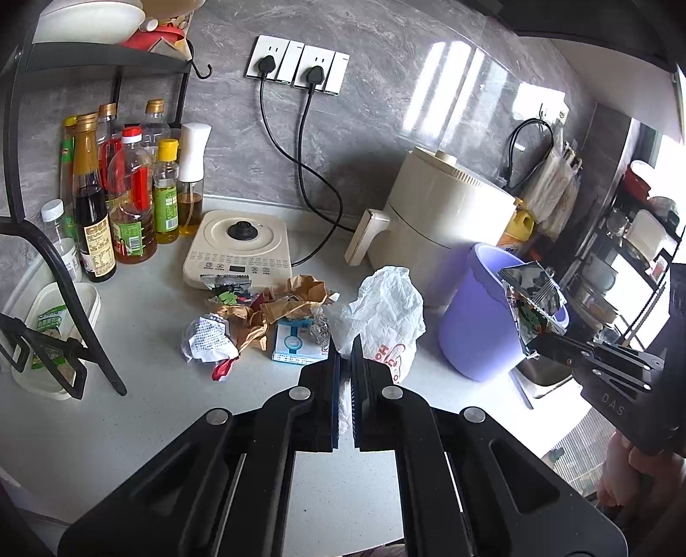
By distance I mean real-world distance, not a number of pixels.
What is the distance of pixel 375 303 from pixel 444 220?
11.23 inches

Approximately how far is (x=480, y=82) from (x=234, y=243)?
64.3cm

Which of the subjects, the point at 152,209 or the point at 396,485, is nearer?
the point at 396,485

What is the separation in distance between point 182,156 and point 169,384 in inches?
14.26

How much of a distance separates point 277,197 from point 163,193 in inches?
9.56

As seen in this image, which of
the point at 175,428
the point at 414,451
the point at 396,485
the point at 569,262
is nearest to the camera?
the point at 414,451

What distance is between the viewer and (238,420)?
0.066m

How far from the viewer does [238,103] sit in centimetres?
38.6

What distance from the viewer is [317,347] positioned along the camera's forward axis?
321 millimetres

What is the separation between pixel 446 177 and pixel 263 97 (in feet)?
1.157

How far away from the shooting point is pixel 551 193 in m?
0.573

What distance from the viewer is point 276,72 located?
35.9 centimetres

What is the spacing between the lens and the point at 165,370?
0.243m

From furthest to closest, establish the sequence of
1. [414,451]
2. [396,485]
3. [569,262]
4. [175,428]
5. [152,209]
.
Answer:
[569,262], [152,209], [396,485], [175,428], [414,451]

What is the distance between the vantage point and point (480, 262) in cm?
32.4

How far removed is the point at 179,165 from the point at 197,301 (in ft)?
0.804

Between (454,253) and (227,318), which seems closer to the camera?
(227,318)

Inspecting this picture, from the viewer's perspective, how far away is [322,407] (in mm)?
75

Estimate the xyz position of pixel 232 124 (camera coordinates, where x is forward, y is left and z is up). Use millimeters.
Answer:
(411, 209, 291)

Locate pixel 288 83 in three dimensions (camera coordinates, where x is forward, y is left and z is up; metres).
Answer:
(0.379, 0.098, 0.353)

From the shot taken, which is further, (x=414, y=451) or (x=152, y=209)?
(x=152, y=209)

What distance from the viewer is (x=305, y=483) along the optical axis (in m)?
0.202

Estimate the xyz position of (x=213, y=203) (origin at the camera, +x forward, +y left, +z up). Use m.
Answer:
(0.490, 0.269, 0.155)
